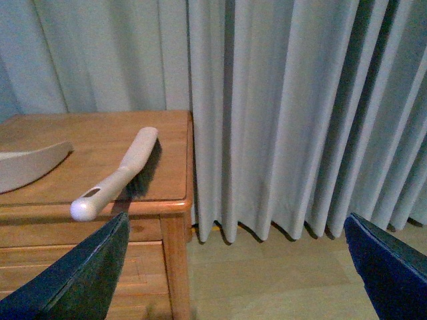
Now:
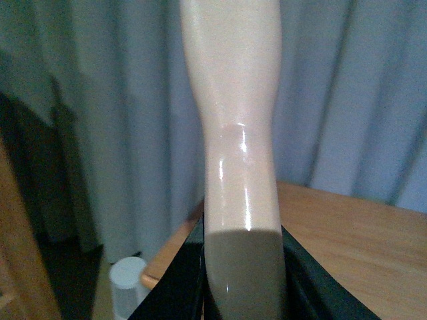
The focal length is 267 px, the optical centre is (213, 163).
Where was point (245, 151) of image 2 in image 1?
out of view
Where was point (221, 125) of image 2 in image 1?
out of view
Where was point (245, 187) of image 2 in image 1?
out of view
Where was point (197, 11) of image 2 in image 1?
out of view
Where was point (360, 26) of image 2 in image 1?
out of view
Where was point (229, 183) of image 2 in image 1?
out of view
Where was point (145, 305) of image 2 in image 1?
on the gripper
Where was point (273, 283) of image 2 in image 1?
on the gripper
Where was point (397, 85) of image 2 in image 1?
out of view
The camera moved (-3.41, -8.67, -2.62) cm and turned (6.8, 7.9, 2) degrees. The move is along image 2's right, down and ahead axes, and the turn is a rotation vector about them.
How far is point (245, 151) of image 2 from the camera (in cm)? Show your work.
Match in image 1: out of view, so can't triangulate
Depth ≈ 8.1 cm
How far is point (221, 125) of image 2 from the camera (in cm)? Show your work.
Match in image 1: out of view, so can't triangulate
Depth ≈ 8.5 cm
